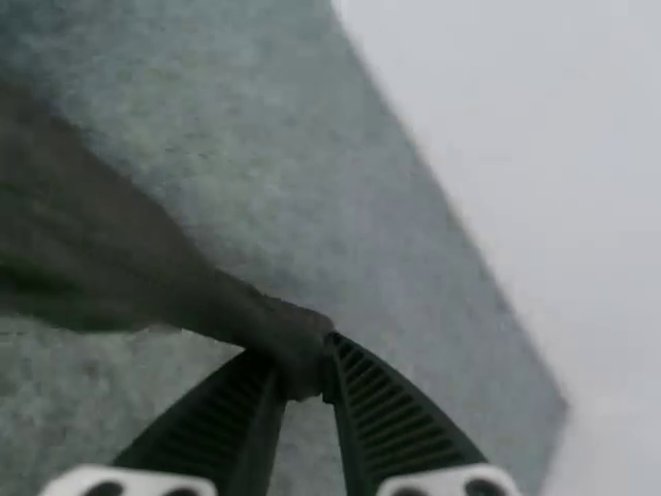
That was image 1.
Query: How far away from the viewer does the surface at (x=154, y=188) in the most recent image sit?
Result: ~0.284 metres.
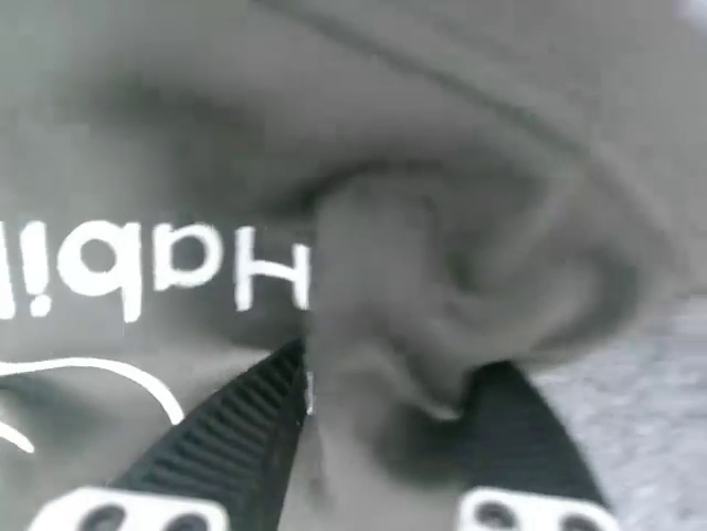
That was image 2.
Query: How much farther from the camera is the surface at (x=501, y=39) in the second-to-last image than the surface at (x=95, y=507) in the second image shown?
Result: 0.288 metres.
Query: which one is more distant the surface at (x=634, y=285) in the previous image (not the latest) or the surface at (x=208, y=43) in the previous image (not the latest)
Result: The surface at (x=634, y=285) in the previous image (not the latest).
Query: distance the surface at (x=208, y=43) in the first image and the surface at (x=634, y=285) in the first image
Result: ~0.424 metres.
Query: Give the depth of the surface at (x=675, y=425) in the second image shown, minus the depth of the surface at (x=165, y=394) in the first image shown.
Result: -0.159 metres.
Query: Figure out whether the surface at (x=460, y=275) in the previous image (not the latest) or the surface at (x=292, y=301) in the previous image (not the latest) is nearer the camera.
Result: The surface at (x=292, y=301) in the previous image (not the latest).
